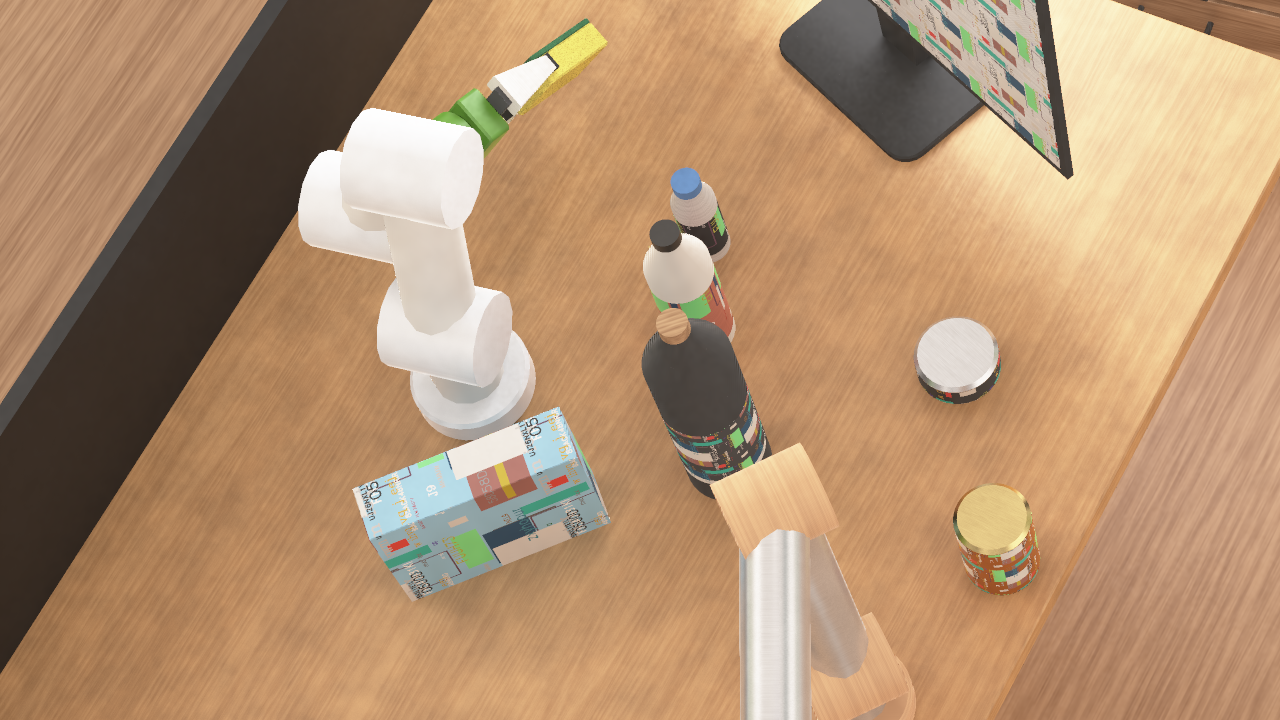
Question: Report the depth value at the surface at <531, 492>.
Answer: 9.9 feet

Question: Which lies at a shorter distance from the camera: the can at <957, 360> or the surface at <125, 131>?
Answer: The can at <957, 360>

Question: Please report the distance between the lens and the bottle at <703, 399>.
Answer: 9.5 feet

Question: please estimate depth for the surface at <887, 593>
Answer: 9.9 feet

